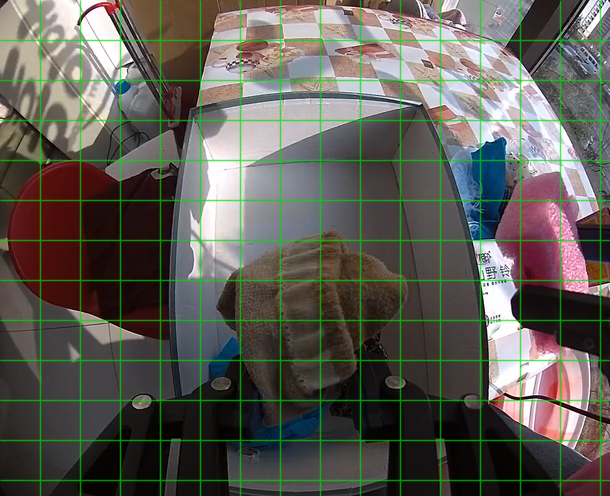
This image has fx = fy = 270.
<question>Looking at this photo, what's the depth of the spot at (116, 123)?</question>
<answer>about 761mm</answer>
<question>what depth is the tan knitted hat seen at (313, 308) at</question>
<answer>about 76mm</answer>
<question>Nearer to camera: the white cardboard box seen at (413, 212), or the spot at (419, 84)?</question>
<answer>the white cardboard box seen at (413, 212)</answer>
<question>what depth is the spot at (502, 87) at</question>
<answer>about 367mm</answer>
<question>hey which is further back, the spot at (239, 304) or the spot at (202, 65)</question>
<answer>the spot at (202, 65)</answer>
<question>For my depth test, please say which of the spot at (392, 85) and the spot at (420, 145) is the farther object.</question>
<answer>the spot at (392, 85)</answer>
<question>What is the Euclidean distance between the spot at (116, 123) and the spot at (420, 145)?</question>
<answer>about 1069mm</answer>
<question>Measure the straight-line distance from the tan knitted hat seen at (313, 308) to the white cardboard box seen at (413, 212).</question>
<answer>about 212mm</answer>
